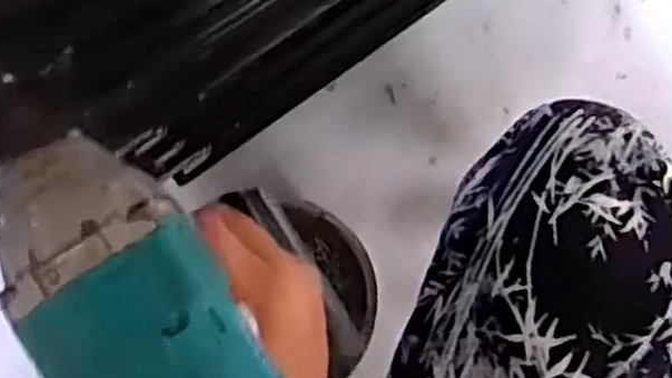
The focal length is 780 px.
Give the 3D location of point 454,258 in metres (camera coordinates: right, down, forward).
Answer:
(0.079, 0.045, 0.517)

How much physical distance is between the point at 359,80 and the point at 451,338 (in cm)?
34.5

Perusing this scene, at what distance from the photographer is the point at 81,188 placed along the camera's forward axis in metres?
0.266

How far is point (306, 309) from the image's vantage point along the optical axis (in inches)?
13.11

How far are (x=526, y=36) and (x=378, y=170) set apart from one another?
20.3cm

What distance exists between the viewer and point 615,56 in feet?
2.522

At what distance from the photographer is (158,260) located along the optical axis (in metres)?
0.258

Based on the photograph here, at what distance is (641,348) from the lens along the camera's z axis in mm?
457

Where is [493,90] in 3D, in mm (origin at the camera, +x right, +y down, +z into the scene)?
(159, -99, 768)

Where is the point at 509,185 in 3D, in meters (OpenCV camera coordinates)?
(0.114, -0.003, 0.504)

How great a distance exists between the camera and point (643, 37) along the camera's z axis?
0.764 meters

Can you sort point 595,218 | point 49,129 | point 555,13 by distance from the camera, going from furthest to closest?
point 555,13
point 595,218
point 49,129

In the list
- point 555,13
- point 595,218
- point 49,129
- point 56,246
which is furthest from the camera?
point 555,13

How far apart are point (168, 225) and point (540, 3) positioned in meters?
0.594

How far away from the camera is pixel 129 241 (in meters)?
0.261

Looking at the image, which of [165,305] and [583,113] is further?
[583,113]

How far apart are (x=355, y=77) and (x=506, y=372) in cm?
38.5

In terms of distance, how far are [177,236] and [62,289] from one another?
3.7cm

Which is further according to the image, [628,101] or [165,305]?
[628,101]

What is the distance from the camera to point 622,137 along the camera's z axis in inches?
19.18

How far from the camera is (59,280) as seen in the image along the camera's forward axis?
259mm

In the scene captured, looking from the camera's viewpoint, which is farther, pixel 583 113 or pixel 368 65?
pixel 368 65
